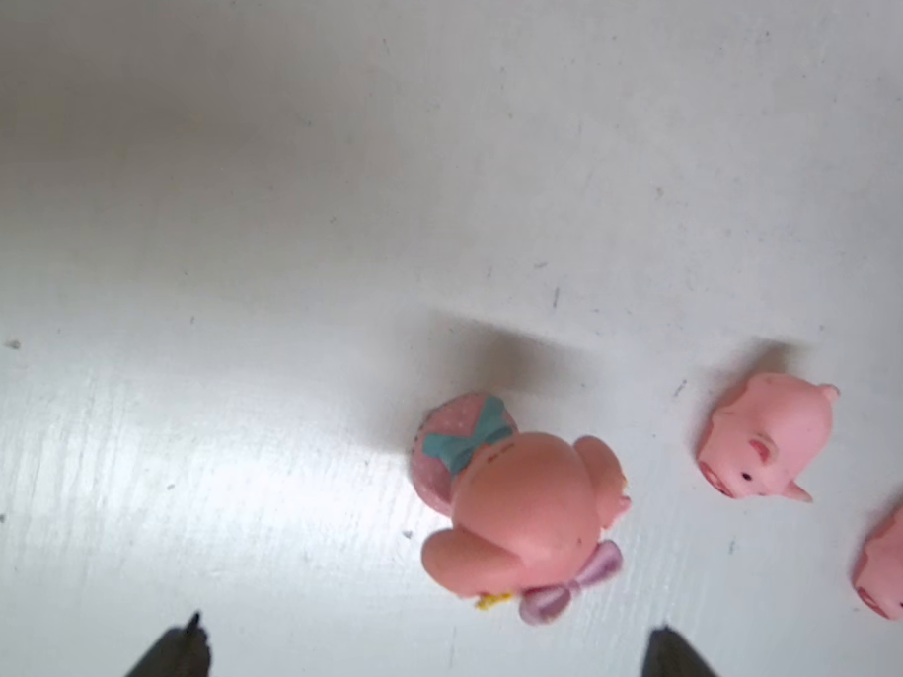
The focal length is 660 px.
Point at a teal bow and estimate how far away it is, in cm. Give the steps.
Location: (450, 448)
Edge pixels: (436, 458), (504, 415)
Size in pixels = √((504 - 436)² + (458 - 415)²) = 80 px
Physical size ≈ 2.4 cm
Distance from the camera = focal length × physical size / size in pixels = 660 × 2.4 / 80 = 19.8 cm
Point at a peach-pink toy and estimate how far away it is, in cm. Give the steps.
Location: (766, 435)
Edge pixels: (751, 496), (781, 373)
Size in pixels = √((781 - 751)² + (496 - 373)²) = 127 px
Physical size ≈ 4.1 cm
Distance from the camera = focal length × physical size / size in pixels = 660 × 4.1 / 127 = 21.3 cm
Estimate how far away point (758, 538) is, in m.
0.257
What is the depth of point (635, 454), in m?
0.233
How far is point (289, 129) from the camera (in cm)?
18.2
